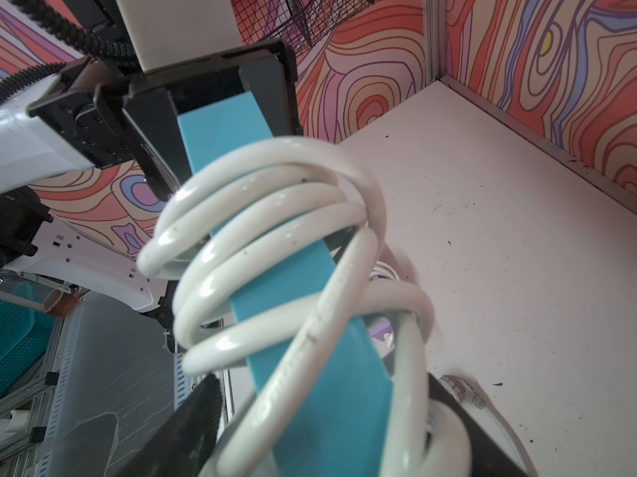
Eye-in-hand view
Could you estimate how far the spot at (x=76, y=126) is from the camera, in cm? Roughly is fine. The camera is 21 centimetres from the spot at (x=76, y=126).
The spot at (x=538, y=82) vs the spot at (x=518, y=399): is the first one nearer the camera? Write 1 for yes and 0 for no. 0
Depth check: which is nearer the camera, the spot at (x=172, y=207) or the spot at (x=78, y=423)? The spot at (x=172, y=207), I think.
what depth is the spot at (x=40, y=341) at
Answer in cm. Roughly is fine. Roughly 79 centimetres.
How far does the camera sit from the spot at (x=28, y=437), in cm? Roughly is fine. Somewhere near 61 centimetres.
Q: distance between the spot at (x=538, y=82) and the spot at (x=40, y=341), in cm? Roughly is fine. My estimate is 138 centimetres.
